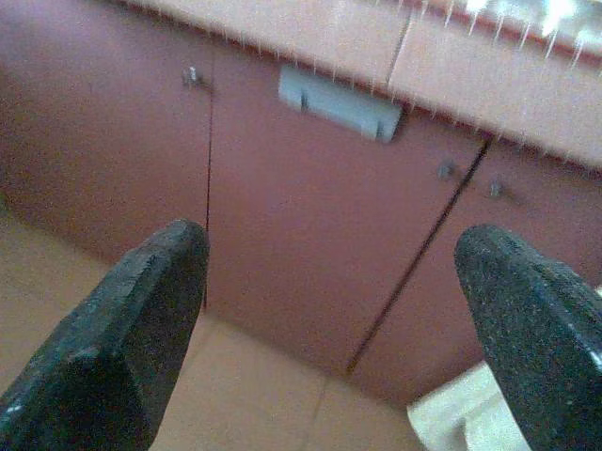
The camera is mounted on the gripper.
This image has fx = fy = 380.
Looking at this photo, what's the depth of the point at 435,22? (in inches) 11.6 in.
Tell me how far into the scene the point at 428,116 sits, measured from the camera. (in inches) 15.4 in.
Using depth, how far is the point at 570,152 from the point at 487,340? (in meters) 0.293 m.
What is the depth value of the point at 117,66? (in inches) 20.8 in.
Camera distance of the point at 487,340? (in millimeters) 86 mm.
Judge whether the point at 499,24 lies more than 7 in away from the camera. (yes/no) Yes.
